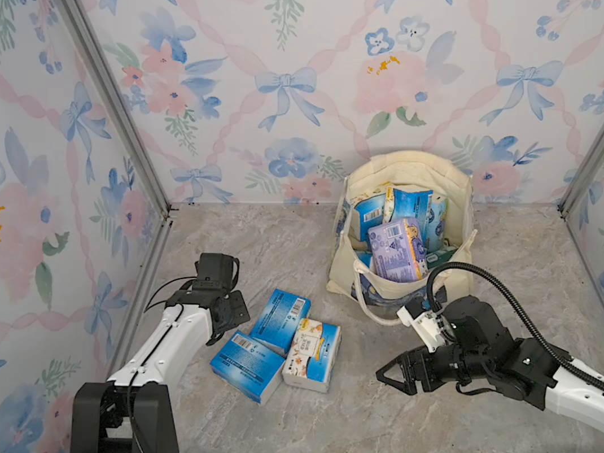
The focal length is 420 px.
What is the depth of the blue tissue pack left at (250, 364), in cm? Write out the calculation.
Opposite edges: (233, 387), (268, 342)
Real size: about 11.1 cm
Apparent size = sqrt((268 - 233)^2 + (387 - 342)^2) = 57 px
Depth = focal length * real size / apparent size = 420 * 11.1 / 57 = 81.8 cm
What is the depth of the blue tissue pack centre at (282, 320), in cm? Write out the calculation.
Opposite edges: (269, 346), (294, 295)
Real size: about 12.5 cm
Apparent size = sqrt((294 - 269)^2 + (346 - 295)^2) = 57 px
Depth = focal length * real size / apparent size = 420 * 12.5 / 57 = 92.1 cm
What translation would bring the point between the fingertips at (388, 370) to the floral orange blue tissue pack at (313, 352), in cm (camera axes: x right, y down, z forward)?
-14.2, -0.3, 12.3
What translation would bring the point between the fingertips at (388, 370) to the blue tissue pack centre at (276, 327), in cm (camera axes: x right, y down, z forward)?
-22.4, -4.6, 15.8
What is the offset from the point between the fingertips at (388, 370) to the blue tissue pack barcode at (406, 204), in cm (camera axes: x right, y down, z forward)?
5.4, -31.0, 14.4
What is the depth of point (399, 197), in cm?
90.0
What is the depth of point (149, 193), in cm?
118.8
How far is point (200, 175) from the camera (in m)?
1.199
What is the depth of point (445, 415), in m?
0.865
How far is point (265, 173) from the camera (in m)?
1.186
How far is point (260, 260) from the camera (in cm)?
111.3
